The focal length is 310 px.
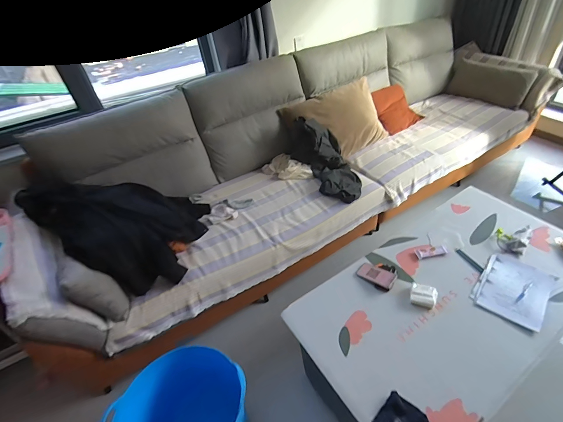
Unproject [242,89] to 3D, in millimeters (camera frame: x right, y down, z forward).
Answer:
(-220, -689, 1773)

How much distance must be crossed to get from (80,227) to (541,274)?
6.178 feet

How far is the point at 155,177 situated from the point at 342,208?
1.032 metres

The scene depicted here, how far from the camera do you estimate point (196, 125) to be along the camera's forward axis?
1.794 metres

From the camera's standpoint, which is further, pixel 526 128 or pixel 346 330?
pixel 526 128

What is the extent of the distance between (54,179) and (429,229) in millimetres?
1767

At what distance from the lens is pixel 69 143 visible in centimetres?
150.6

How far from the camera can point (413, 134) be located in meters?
2.078

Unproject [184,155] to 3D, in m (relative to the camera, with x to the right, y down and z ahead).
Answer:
(-0.549, -0.315, 1.793)

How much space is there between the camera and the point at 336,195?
1.643 metres

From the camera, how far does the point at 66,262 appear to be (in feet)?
4.097

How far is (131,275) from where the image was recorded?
1.322m

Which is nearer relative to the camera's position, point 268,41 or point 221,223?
point 221,223

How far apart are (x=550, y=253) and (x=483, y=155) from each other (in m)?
1.038

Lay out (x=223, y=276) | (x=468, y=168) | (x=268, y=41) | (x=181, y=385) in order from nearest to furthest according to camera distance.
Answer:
(x=181, y=385) → (x=223, y=276) → (x=268, y=41) → (x=468, y=168)

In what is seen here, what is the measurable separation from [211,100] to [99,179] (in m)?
0.708

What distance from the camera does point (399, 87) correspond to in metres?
2.179

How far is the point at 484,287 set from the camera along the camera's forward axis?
1232 mm

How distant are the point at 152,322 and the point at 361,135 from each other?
5.129ft

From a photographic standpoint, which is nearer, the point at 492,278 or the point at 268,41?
the point at 492,278

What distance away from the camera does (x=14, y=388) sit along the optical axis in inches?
63.49

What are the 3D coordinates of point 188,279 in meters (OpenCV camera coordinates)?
(-0.416, 0.305, 1.405)

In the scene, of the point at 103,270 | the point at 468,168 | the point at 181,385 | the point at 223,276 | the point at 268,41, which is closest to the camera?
the point at 181,385
